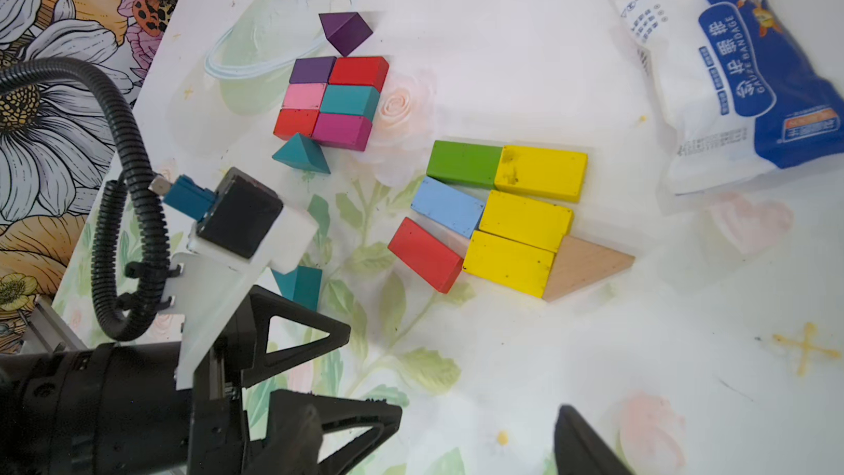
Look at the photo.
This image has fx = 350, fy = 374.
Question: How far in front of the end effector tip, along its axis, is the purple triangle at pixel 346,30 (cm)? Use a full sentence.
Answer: The forward offset of the purple triangle at pixel 346,30 from the gripper's fingertips along the gripper's axis is 34.4 cm.

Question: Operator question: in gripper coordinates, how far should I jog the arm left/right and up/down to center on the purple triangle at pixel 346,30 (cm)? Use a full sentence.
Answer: The sideways and vertical offset from the gripper's axis to the purple triangle at pixel 346,30 is 9.6 cm left and 9.2 cm up.

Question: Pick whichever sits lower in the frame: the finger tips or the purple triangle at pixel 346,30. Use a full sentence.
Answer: In the frame, the finger tips appear lower than the purple triangle at pixel 346,30.

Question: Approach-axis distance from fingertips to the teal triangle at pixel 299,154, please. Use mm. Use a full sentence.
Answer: The teal triangle at pixel 299,154 lies ahead of the gripper tips, along the gripper axis, by 271 mm.

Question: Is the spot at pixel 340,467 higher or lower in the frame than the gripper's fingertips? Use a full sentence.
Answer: The spot at pixel 340,467 is lower in the frame.

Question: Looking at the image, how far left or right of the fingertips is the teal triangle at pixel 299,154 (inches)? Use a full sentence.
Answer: The side-to-side move that centers the gripper on the teal triangle at pixel 299,154 is 5.4 in left.

